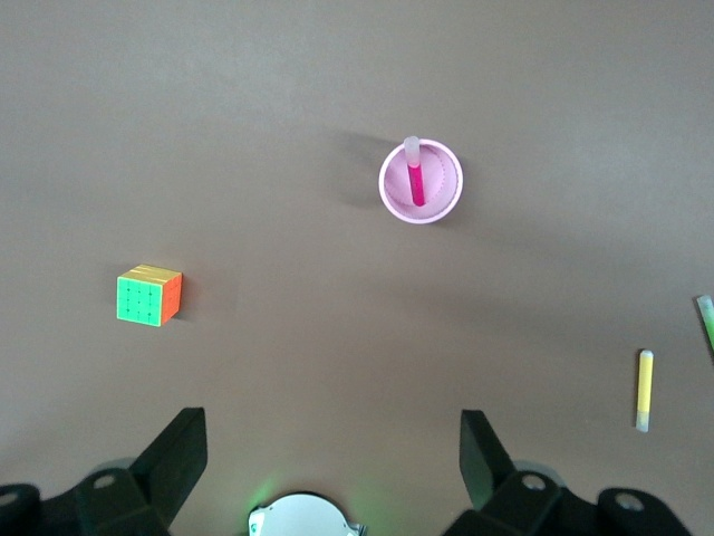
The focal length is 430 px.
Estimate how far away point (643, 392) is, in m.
0.622
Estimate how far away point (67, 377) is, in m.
0.661
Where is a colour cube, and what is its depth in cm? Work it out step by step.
Position in the image: (150, 289)
Endpoints: (145, 322), (151, 266)
Size in the image = √((151 − 145)² + (322 − 266)²) = 56 px
Physical size ≈ 7.8 cm
Depth = focal length × physical size / size in the image = 430 × 7.8 / 56 = 59.9 cm
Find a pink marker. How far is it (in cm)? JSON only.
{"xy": [413, 142], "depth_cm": 44.2}
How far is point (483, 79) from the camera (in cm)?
51.6
